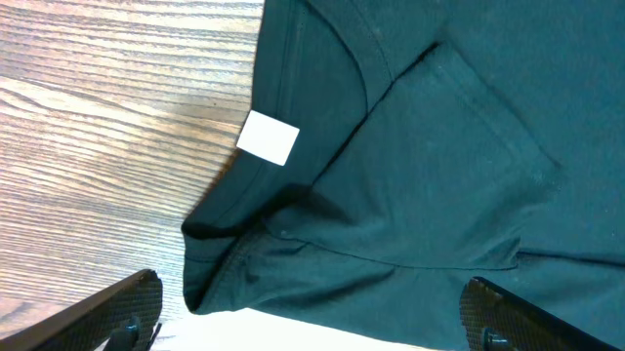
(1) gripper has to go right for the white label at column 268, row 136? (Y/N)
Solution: N.
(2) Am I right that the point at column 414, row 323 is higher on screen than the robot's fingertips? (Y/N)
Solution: N.
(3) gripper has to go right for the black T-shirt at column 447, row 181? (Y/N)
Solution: Y.
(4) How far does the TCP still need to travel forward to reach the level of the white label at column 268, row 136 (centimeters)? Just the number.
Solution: 13.1
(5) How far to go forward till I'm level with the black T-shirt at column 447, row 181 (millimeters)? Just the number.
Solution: 138
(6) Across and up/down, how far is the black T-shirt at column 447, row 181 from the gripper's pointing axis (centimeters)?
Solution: 10.0 to the right, 3.5 down
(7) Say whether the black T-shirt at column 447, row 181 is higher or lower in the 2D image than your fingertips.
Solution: Higher.
